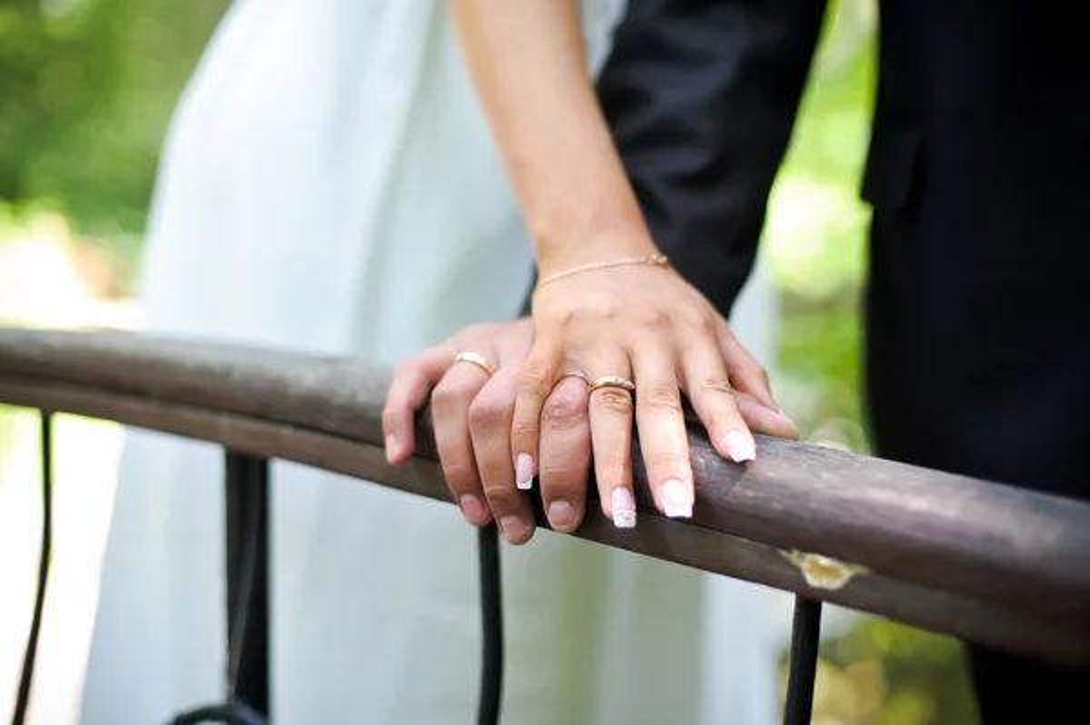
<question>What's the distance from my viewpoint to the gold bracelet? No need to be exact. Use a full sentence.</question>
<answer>Along the camera's viewing axis, the gold bracelet is 69 centimetres out.</answer>
